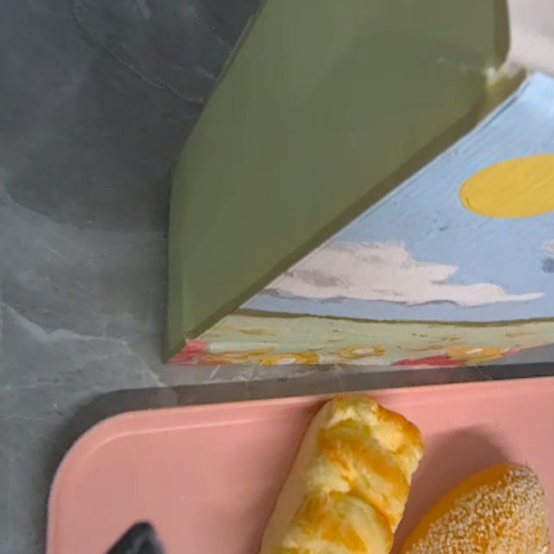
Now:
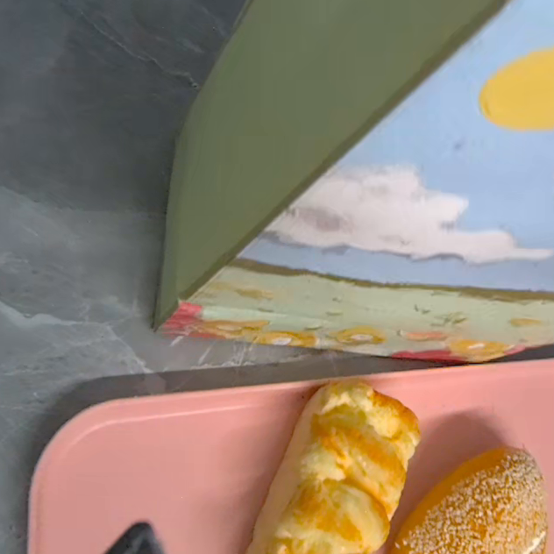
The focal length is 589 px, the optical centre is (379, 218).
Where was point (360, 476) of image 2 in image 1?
[365, 488]
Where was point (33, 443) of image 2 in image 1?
[52, 453]
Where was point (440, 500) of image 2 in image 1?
[443, 514]
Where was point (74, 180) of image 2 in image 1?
[93, 201]
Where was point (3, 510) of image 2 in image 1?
[23, 517]
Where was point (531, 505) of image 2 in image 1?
[533, 520]
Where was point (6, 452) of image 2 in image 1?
[27, 461]
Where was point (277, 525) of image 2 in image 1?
[284, 535]
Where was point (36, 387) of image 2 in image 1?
[55, 399]
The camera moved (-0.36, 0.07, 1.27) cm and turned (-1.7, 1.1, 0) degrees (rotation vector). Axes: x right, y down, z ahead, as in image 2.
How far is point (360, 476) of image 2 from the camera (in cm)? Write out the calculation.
In image 1: (365, 488)
Lens distortion: small, but non-square pixels can throw off triangulation
Estimated depth ≈ 29.1 cm
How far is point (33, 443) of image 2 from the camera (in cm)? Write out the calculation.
In image 1: (52, 453)
Lens distortion: small, but non-square pixels can throw off triangulation
Estimated depth ≈ 26.0 cm
